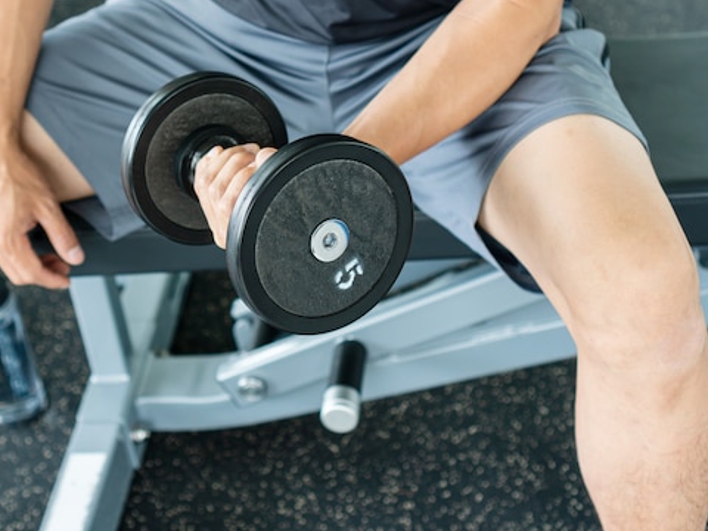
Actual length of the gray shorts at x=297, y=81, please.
Approx. 1.9 feet
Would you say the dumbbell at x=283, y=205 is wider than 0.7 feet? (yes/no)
No
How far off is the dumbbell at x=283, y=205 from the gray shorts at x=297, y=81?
Approx. 1.2 feet
